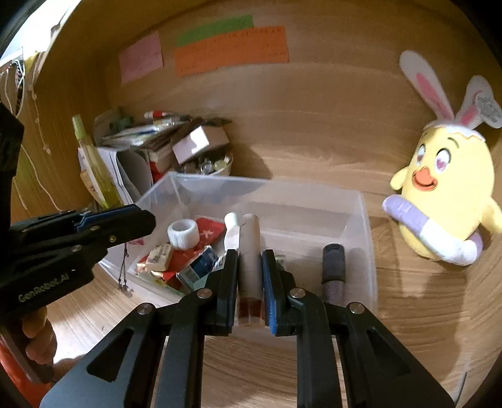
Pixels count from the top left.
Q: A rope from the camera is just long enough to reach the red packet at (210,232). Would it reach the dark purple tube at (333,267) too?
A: yes
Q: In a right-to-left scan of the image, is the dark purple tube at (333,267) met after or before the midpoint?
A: before
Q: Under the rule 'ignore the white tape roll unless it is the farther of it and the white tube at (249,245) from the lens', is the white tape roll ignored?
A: no
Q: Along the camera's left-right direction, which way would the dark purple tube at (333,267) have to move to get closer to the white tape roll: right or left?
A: left
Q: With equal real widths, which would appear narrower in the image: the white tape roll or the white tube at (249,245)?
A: the white tape roll
